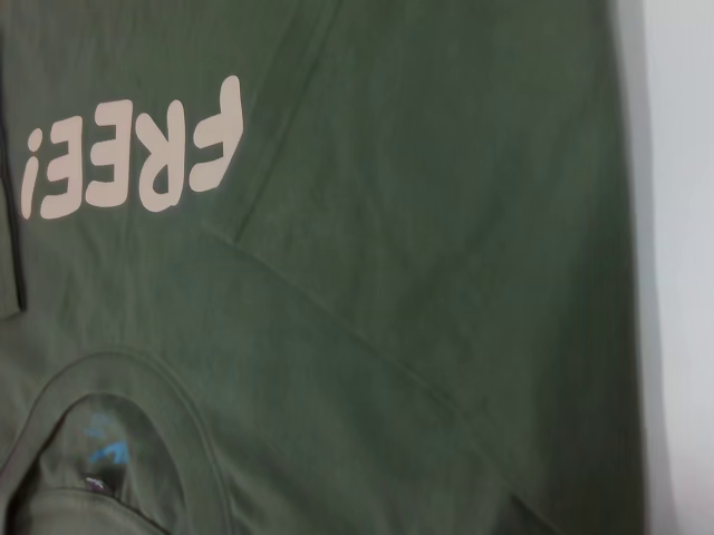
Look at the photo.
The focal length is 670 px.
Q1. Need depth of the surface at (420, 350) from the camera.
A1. Roughly 230 millimetres.

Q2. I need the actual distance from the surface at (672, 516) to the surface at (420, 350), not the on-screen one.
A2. Roughly 88 millimetres.

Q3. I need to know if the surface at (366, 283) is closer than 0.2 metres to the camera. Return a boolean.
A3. False

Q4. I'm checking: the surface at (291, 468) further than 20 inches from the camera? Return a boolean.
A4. False

